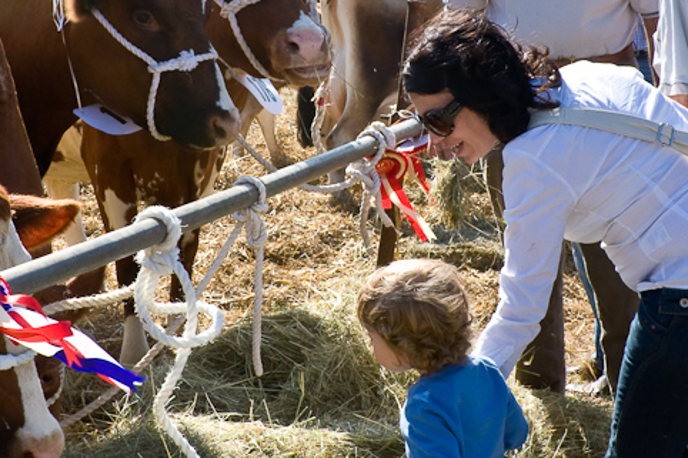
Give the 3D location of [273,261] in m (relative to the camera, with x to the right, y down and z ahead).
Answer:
(-0.43, 0.20, 5.98)

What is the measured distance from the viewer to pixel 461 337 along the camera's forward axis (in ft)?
6.80

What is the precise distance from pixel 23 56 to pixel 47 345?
2.74 metres

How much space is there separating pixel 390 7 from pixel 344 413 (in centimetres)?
424

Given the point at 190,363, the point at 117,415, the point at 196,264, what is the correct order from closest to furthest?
the point at 117,415 → the point at 190,363 → the point at 196,264

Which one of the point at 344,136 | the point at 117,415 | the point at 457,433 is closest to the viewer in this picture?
the point at 457,433

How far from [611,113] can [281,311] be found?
2821mm

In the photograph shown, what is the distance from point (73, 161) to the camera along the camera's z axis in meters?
4.78

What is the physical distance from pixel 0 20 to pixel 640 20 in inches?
106

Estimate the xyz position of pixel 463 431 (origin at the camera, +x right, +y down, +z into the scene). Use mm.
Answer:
(253, 431, 2045)

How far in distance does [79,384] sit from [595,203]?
101 inches

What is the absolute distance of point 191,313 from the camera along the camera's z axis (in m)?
1.96

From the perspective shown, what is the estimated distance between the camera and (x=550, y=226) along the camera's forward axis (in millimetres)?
2045

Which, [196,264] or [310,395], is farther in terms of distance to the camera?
[196,264]

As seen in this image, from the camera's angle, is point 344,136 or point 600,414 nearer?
point 600,414

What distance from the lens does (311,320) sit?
14.9 ft

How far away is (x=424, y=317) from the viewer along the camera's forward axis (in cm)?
202

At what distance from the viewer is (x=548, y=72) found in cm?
219

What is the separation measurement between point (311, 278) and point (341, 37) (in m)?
2.70

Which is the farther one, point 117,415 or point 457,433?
point 117,415

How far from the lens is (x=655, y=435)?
217 cm

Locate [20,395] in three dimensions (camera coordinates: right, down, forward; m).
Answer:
(-0.77, 0.40, 2.37)

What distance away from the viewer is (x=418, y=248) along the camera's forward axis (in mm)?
6149
